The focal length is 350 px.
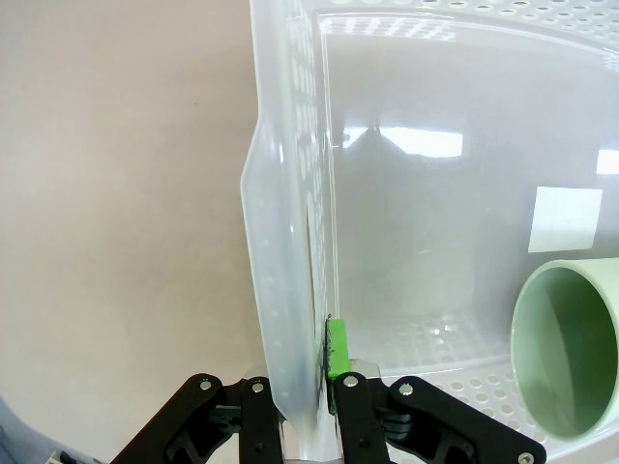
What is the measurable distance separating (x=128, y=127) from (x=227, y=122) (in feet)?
0.19

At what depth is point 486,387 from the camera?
0.19m

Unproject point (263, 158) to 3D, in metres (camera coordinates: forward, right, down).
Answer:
(0.077, -0.010, -0.018)

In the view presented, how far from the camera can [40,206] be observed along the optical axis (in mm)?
189

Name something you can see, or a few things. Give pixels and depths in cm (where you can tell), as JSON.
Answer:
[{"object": "basket", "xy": [289, 241], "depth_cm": 8.4}, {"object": "mint cup", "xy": [571, 348]}]

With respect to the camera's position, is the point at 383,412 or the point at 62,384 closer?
the point at 383,412

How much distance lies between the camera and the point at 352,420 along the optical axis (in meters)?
0.08

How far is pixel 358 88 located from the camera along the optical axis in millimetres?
149

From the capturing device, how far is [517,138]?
0.15 m

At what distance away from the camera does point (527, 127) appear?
148mm

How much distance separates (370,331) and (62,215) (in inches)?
8.18

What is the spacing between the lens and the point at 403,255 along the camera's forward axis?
0.574 ft

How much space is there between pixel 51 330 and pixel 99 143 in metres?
0.17

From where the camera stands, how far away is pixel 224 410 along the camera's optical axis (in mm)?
94

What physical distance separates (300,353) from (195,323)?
5.18 inches

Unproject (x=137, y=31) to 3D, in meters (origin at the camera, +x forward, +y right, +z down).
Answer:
(0.144, -0.088, -0.106)

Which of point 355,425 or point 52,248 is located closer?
point 355,425
